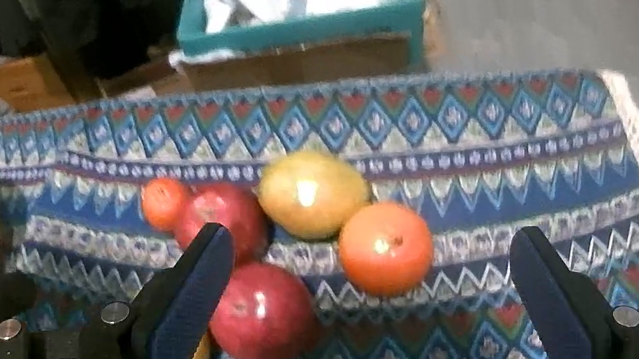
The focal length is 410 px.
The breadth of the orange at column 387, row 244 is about 0.064 meters.
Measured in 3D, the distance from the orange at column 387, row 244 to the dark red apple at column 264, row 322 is 0.093 meters.
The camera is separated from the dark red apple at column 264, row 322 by 0.221 meters.
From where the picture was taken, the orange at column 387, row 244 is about 0.259 meters away.
